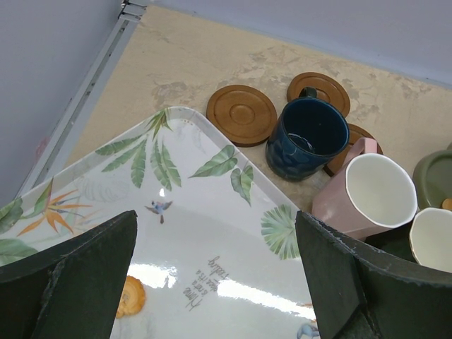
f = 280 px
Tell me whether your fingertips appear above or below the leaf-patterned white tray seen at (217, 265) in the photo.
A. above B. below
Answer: A
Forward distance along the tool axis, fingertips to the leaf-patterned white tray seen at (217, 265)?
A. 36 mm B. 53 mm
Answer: B
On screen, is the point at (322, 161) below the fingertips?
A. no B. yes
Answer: A
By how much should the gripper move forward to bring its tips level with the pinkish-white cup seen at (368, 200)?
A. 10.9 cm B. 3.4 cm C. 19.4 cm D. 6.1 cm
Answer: A
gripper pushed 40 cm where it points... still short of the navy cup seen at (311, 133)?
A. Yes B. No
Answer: B
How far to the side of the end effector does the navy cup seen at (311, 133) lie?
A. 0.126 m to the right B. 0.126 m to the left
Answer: A
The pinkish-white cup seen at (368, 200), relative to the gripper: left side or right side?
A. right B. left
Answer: A
